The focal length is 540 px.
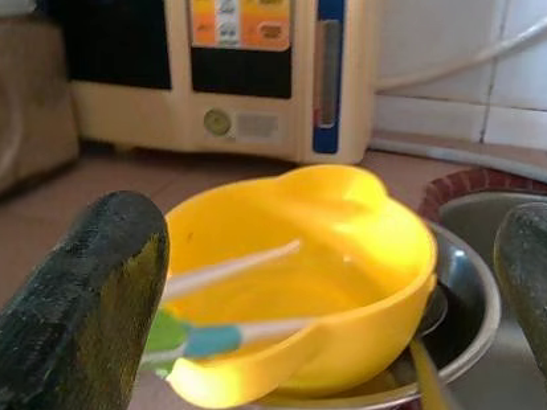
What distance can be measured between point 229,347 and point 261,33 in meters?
0.246

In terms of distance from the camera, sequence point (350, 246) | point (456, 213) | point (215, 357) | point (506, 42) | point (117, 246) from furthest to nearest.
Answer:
1. point (506, 42)
2. point (456, 213)
3. point (350, 246)
4. point (215, 357)
5. point (117, 246)

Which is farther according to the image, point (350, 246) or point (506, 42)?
point (506, 42)

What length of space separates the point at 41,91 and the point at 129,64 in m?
0.061

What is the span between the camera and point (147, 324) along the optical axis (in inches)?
3.62

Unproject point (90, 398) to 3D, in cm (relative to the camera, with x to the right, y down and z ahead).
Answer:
(-2.3, 2.5, 6.9)

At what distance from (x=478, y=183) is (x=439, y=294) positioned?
0.208 meters

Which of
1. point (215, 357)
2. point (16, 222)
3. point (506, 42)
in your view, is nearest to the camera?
point (215, 357)

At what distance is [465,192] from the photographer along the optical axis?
41.4 cm

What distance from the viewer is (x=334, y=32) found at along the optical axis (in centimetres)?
33.7

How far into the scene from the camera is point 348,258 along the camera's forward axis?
253 mm

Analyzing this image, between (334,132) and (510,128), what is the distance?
21.4cm

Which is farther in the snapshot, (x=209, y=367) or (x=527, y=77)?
(x=527, y=77)

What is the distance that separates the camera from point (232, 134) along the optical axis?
1.253 feet

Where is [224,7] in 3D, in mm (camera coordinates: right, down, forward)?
(-32, -129, 347)

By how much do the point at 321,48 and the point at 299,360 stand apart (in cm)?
23.5

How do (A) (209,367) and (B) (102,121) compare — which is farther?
(B) (102,121)

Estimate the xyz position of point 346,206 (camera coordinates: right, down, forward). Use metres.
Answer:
(0.036, 0.001, 0.260)

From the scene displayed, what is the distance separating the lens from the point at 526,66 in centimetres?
45.8

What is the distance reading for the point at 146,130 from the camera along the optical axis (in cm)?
40.0

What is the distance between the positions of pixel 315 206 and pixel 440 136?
0.928 ft

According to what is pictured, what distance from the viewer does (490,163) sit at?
16.85 inches

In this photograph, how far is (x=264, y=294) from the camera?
0.246 m
